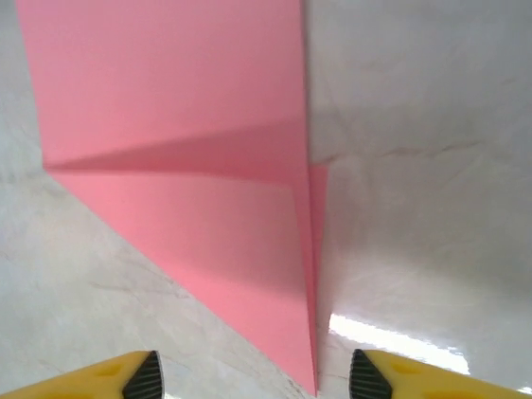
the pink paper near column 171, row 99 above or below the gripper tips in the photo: above
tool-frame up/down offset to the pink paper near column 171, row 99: up 0.05 m
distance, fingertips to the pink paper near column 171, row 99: 0.11 m
